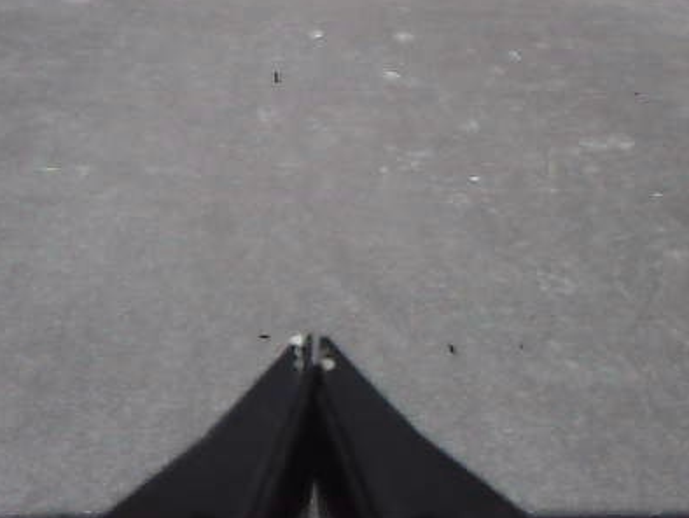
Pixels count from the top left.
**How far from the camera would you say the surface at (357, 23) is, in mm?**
~588 mm

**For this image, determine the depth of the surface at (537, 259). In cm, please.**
~36.4 cm

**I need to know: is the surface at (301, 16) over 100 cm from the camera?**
No

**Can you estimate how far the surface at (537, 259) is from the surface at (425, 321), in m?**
~0.072 m

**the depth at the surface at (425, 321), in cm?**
~32.5 cm

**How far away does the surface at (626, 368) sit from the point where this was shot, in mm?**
~313 mm

